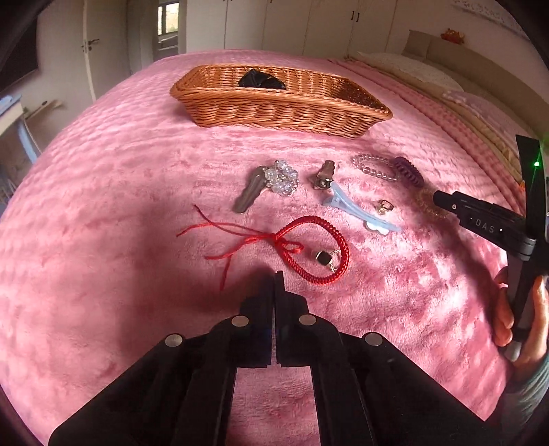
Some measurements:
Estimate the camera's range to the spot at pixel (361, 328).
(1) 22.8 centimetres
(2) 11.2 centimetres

(2) 11.2 centimetres

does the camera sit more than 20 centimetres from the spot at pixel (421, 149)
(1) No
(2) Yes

(2) Yes

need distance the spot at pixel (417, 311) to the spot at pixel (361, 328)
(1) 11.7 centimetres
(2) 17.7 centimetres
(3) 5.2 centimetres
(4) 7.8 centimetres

(3) 5.2 centimetres

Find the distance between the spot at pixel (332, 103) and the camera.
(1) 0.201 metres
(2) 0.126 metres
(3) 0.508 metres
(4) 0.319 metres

(1) 0.201 metres

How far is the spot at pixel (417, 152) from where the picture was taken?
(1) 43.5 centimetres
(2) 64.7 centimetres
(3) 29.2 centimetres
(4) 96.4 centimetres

(3) 29.2 centimetres

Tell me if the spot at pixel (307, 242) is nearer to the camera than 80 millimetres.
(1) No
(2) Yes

(1) No

